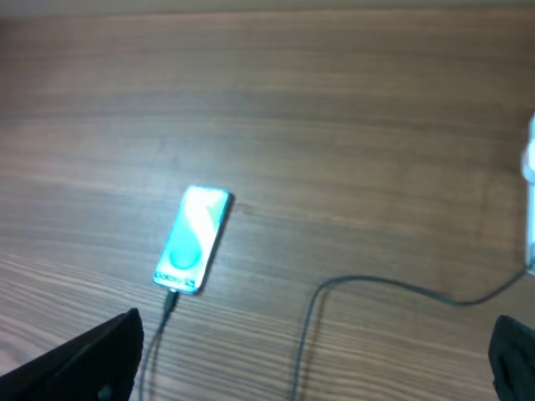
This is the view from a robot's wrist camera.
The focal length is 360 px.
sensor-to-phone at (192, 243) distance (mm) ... 486
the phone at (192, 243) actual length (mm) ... 144
